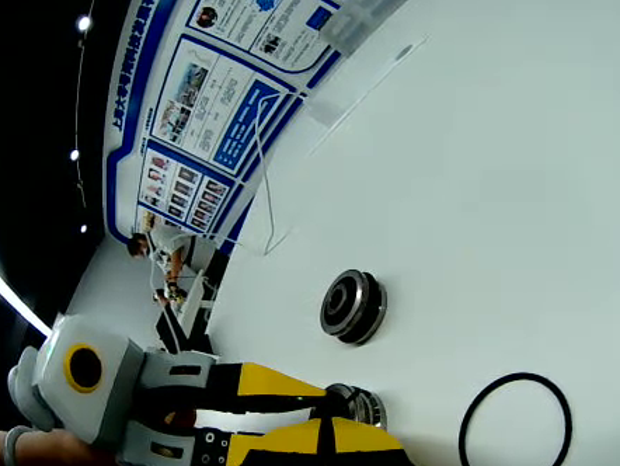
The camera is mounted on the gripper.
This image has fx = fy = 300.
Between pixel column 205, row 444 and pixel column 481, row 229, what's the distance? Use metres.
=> 0.173m
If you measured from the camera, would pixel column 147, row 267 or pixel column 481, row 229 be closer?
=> pixel column 481, row 229
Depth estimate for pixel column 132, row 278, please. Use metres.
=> 3.963m
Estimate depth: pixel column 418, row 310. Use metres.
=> 0.137m
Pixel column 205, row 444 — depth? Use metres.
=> 0.114m
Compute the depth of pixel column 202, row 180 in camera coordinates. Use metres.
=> 2.997m
